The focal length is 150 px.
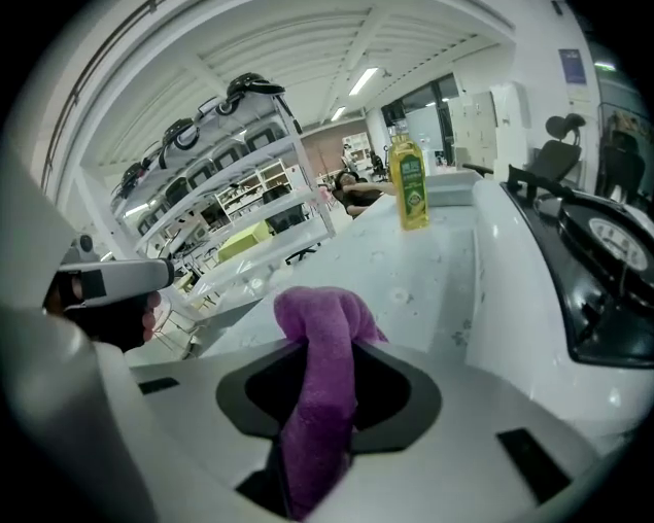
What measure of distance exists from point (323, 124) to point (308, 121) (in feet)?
1.82

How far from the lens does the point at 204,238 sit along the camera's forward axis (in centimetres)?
132.7

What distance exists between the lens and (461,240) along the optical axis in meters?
0.19

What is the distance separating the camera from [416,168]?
0.20m

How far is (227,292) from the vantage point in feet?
7.62

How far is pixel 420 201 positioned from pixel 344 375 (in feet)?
0.86

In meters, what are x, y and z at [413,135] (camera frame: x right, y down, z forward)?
(2.450, -3.632, 3.380)

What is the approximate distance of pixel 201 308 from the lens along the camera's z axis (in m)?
2.14

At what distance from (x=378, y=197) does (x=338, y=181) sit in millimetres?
502

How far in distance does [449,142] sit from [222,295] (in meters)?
5.64

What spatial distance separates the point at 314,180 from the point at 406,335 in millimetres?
1132

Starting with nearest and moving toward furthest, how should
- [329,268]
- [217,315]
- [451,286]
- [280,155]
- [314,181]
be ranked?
[451,286] → [329,268] → [314,181] → [280,155] → [217,315]

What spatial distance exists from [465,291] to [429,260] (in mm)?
64

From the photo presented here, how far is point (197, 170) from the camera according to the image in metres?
0.99

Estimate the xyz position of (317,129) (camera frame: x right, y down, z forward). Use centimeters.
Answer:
(-33.8, -449.0, 435.5)

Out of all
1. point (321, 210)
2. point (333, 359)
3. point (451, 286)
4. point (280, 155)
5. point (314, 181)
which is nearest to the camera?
point (333, 359)

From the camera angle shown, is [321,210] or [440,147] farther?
[440,147]

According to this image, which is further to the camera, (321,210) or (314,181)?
(321,210)

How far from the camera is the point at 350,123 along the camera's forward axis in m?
4.30

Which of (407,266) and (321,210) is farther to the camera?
(321,210)

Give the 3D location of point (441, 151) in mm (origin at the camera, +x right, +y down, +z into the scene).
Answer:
(2806, -2734, 2841)

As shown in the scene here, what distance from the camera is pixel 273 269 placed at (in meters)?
2.40

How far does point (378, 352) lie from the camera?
7.5cm
